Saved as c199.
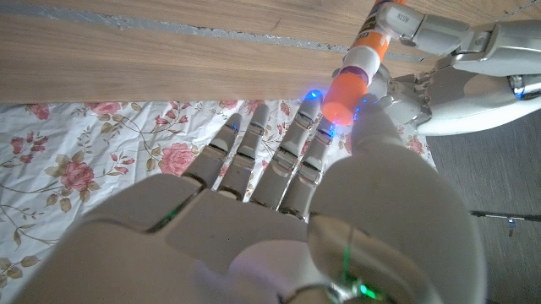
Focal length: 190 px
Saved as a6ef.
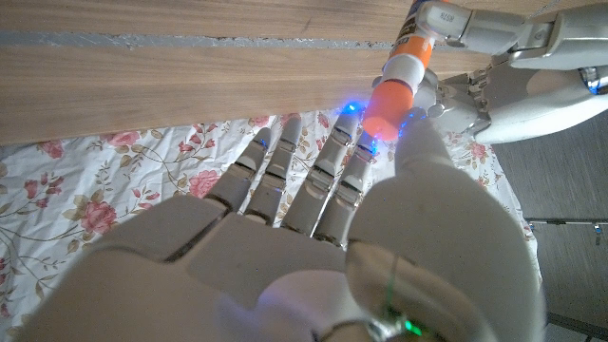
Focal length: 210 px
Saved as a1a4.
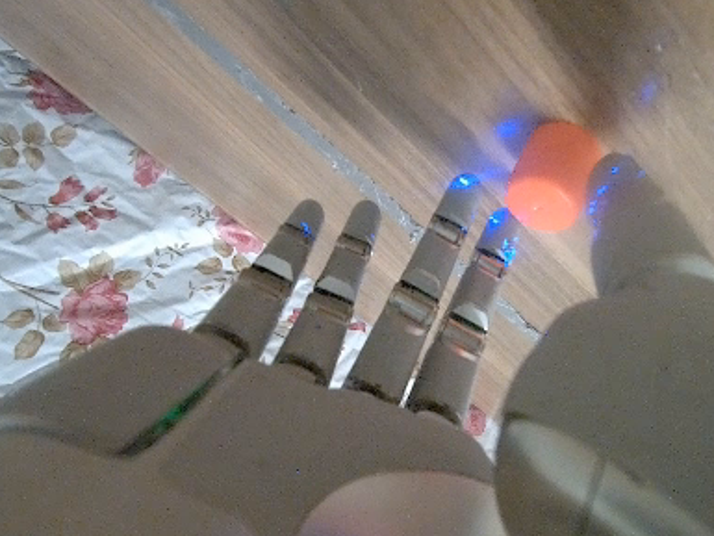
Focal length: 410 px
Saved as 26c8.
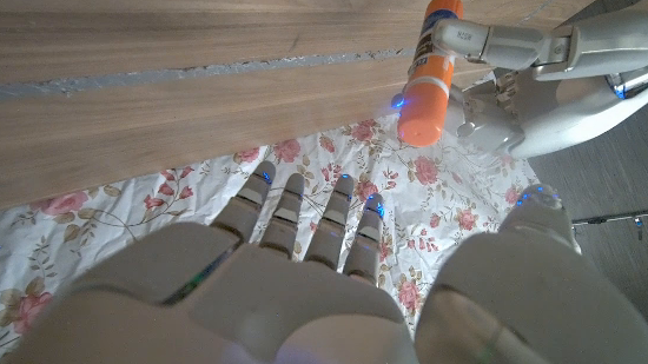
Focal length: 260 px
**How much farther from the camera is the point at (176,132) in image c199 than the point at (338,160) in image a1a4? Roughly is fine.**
24 cm.

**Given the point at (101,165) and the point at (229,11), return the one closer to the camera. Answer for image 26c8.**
The point at (229,11).

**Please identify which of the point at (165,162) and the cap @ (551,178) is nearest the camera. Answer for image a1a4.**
The cap @ (551,178).

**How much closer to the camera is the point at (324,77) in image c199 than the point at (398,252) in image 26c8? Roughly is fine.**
9 cm.

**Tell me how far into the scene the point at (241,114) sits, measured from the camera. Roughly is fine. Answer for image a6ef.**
Around 50 cm.

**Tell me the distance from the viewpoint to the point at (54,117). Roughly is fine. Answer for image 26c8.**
Around 27 cm.

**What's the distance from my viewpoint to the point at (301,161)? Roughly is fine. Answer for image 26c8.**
Around 59 cm.

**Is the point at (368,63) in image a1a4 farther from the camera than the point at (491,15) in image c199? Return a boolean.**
False

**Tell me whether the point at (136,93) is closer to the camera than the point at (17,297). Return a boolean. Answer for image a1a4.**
True

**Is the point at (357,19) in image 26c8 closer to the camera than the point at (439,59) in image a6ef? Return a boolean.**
True

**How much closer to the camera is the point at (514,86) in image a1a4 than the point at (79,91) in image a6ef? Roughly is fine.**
15 cm.

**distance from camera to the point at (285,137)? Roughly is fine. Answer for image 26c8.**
Around 57 cm.

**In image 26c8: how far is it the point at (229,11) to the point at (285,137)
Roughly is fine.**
Around 34 cm.

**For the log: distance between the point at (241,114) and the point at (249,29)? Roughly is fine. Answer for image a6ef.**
Around 25 cm.

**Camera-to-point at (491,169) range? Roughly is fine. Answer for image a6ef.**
Around 80 cm.

